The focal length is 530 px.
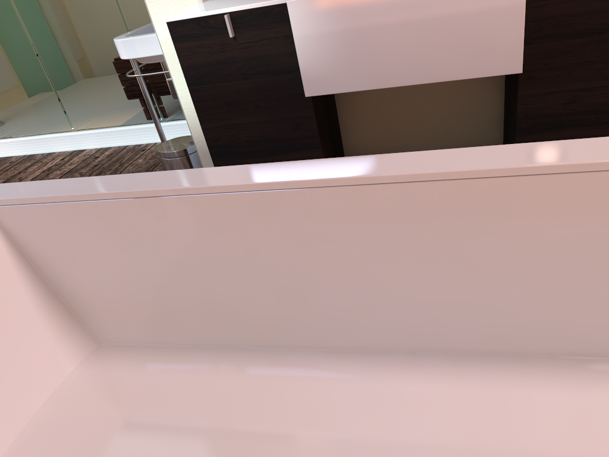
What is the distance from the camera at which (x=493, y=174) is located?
0.81 m

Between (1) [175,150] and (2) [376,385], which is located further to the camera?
(1) [175,150]

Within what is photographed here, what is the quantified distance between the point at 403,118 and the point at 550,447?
150 centimetres

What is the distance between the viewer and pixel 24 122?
145 inches

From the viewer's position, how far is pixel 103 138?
3.60m

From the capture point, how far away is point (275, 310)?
3.51 ft

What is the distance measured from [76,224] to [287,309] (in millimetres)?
456

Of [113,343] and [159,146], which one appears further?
[159,146]

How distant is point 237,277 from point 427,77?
2.87 ft

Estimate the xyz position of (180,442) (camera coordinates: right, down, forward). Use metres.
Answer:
(-0.22, 0.34, 0.94)

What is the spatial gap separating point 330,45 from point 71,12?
235 cm

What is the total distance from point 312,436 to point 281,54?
3.91 feet

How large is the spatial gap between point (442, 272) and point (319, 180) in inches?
10.8

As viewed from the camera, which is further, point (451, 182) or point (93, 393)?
point (93, 393)

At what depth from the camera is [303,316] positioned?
1.06 m

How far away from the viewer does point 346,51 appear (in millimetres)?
1523

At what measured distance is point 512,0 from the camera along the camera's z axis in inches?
53.8

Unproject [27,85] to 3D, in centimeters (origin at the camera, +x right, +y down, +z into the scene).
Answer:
(-184, -109, 350)

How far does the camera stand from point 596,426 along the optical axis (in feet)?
2.70

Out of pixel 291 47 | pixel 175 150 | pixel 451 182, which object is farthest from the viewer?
pixel 175 150

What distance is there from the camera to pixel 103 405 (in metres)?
1.05

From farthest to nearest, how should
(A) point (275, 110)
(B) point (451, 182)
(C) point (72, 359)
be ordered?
(A) point (275, 110) > (C) point (72, 359) > (B) point (451, 182)

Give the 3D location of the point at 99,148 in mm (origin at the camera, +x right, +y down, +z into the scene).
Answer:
(-1418, -699, 3647)
